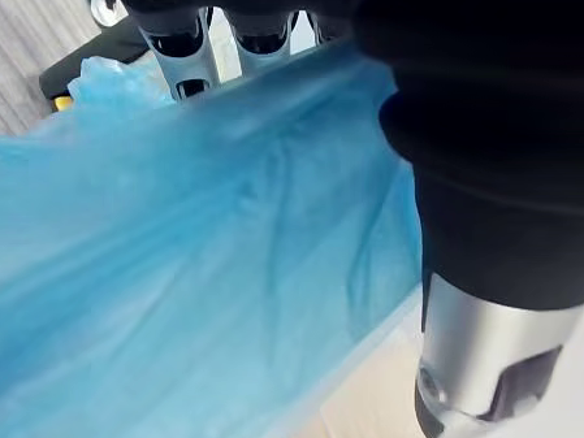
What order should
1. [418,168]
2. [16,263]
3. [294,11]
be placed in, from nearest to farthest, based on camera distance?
1. [418,168]
2. [294,11]
3. [16,263]

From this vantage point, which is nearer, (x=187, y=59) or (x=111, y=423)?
(x=111, y=423)

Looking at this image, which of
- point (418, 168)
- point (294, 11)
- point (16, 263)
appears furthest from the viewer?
point (16, 263)

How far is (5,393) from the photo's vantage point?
3.60 inches

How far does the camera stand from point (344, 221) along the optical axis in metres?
0.13

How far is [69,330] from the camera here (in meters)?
0.10

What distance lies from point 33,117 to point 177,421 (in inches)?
43.92

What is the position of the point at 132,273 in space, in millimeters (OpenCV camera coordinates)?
(-42, 14, 114)

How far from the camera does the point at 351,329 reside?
127 millimetres

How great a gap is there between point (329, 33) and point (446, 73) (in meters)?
0.09

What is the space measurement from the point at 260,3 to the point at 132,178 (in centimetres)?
6.6

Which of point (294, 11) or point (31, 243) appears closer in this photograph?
point (294, 11)

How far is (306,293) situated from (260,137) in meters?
0.06

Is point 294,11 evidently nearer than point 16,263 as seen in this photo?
Yes

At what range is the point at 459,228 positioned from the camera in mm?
61

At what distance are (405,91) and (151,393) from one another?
3.67 inches

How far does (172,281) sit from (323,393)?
62mm

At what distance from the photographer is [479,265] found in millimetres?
62

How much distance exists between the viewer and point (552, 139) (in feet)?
0.16

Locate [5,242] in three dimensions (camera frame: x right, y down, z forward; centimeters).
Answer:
(-7.6, 0.6, 11.9)

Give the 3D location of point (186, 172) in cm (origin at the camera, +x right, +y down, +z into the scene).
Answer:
(-3.3, -1.5, 12.9)

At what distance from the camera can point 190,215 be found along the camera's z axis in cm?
12.6

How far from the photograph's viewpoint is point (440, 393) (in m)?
0.08
